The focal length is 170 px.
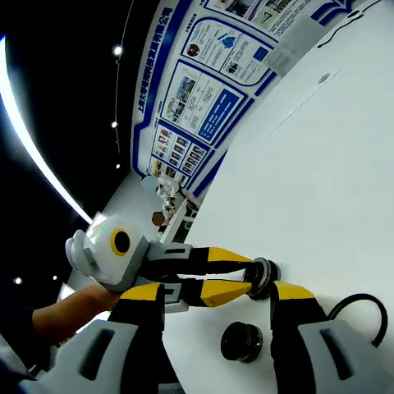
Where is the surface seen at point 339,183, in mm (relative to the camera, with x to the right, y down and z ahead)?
(135, -15, 125)

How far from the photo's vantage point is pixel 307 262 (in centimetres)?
12.0

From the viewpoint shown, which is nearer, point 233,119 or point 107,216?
point 233,119

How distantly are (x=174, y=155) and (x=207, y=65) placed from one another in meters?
2.015

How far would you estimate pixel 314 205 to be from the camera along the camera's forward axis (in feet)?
0.488

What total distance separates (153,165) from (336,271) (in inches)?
166.39

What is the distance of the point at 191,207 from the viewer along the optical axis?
2.329 m

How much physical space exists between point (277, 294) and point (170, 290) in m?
0.115

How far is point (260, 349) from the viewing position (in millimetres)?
100

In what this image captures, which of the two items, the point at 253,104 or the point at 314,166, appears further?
the point at 253,104

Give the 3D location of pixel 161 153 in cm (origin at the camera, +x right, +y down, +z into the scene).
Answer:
(-77.2, -93.2, 357.8)

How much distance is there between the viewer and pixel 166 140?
10.465 feet

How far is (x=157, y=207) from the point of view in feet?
14.522

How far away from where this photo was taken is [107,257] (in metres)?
0.148

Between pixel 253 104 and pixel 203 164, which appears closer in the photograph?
pixel 253 104

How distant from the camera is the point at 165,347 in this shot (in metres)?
0.271

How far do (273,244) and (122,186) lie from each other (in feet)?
15.715

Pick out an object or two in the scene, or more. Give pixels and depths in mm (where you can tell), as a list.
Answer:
- held wheel [262, 275]: 142 mm
- loose black rubber ring [360, 315]
